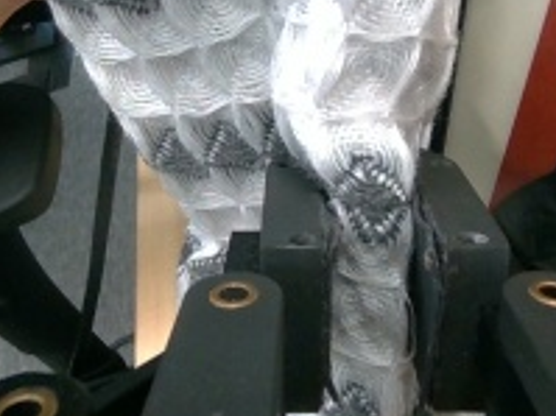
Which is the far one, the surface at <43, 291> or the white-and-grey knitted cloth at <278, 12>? The surface at <43, 291>
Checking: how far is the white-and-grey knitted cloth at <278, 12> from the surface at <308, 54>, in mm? Approximately 10 mm
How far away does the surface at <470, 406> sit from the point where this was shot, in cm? Approximately 8.4 cm
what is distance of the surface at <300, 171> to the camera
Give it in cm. Approximately 9.3 cm
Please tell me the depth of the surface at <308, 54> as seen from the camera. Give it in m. Approximately 0.080 m
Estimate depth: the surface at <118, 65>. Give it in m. Approximately 0.096 m
